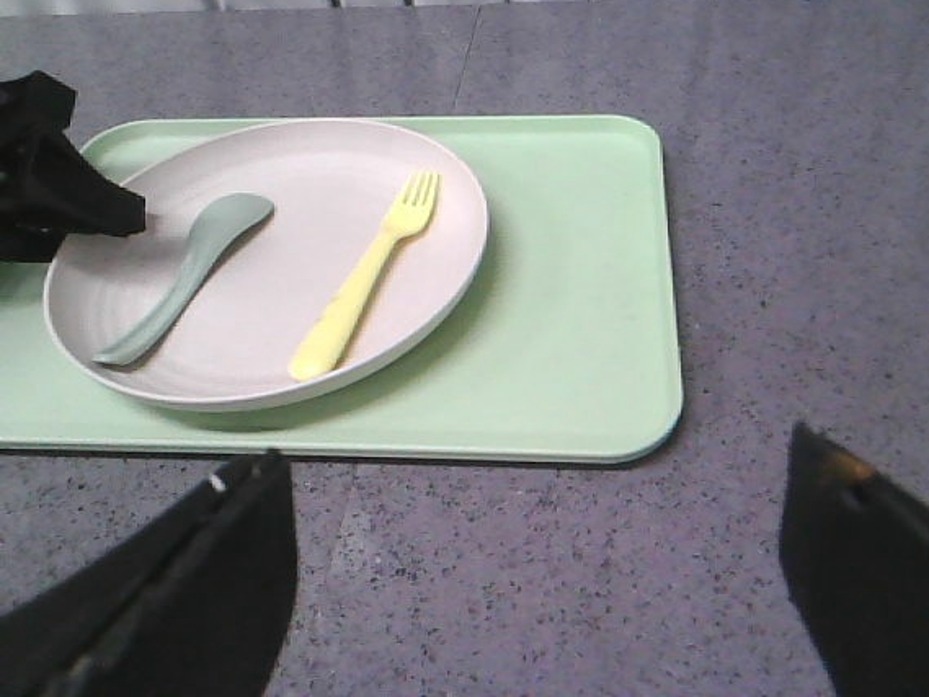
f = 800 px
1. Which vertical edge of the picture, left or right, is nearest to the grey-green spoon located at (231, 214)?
Left
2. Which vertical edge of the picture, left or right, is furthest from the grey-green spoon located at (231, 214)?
Right
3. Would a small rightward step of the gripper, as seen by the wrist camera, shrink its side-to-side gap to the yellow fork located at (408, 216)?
No
